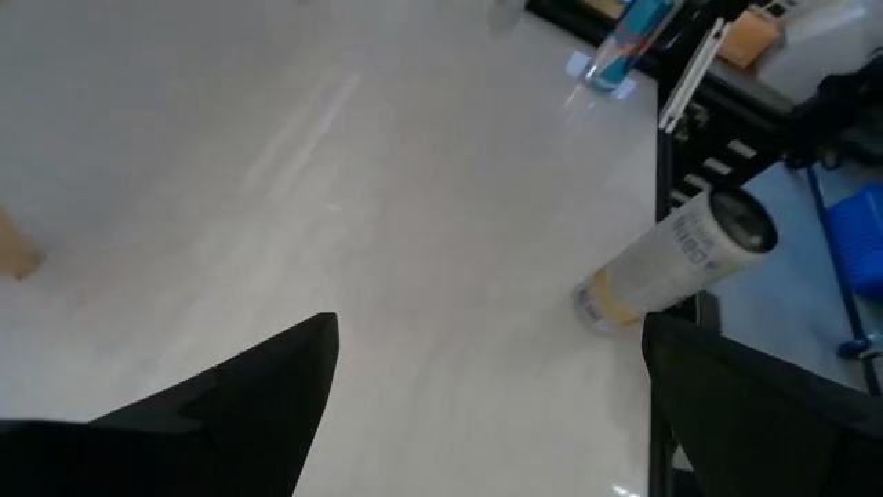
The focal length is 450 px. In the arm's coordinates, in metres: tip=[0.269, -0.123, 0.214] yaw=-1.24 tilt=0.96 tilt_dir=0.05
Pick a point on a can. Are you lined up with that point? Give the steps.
Can: pixel (715, 235)
Going straight down, the gripper lands at: (335, 453)
Offset right in the picture ≈ 0.194 m
Offset up in the picture ≈ 0.114 m
Picture right, in the arm's axes = (cos(yaw), sin(yaw)) = (cos(-1.24), sin(-1.24)) = (0.325, -0.946)
Picture up, in the arm's axes = (-sin(yaw), cos(yaw)) = (0.946, 0.325)
Move = offset right × picture right + offset up × picture up = 0.194 × (0.325, -0.946) + 0.114 × (0.946, 0.325) = (0.171, -0.146) m
Target = tip + move = (0.269, -0.123) + (0.171, -0.146) = (0.440, -0.269) m
Length of the move = √(0.171² + (-0.146)²) = 0.225 m
Lined up (within 0.02 m)? 0.225 ≥ 0.02, so no
